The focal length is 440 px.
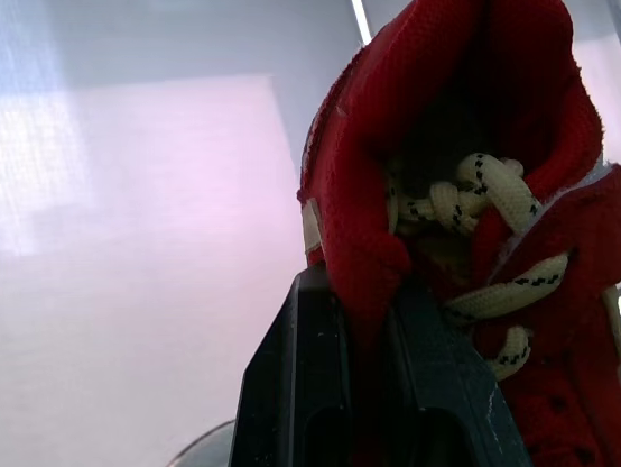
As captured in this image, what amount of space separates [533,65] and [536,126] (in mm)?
12

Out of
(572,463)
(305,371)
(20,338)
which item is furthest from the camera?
(20,338)

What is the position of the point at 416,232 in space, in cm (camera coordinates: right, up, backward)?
(2.1, 0.0, -8.8)

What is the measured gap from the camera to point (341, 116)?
0.267ft

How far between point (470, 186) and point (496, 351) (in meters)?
0.032

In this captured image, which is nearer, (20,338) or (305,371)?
(305,371)

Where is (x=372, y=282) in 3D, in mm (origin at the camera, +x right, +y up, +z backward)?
(10, -8, -72)

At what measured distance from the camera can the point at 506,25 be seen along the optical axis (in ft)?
0.251

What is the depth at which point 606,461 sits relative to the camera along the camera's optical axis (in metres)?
0.088

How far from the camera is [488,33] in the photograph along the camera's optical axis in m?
0.079

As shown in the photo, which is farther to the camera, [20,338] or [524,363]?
[20,338]

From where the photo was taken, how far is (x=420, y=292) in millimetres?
77

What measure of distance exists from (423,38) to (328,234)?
36 millimetres

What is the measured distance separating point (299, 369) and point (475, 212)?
1.78 inches

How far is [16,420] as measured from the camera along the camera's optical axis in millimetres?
644

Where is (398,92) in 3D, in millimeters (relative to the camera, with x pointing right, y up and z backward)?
(15, 24, -75)

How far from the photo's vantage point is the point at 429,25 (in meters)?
0.072

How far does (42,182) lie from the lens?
70.3cm

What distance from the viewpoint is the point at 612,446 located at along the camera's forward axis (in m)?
0.089

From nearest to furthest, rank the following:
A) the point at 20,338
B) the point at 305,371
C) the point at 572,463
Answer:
1. the point at 305,371
2. the point at 572,463
3. the point at 20,338

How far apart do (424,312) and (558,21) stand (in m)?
0.055

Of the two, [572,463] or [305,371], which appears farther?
[572,463]
